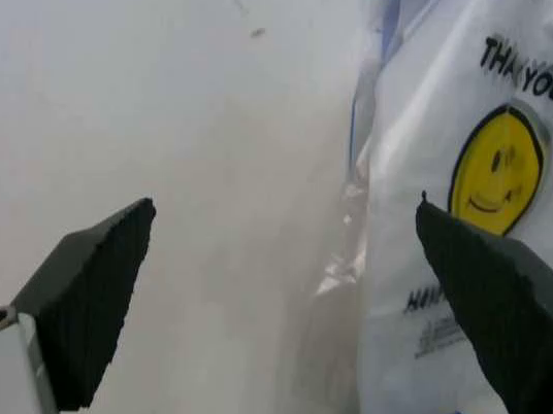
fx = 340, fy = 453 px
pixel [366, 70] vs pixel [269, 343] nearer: Pixel [366, 70]
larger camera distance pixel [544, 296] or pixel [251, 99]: Pixel [251, 99]
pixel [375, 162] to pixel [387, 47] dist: 9.2 centimetres
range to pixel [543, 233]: 39.5 centimetres
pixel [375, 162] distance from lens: 25.7 centimetres
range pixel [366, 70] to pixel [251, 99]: 10.6 centimetres
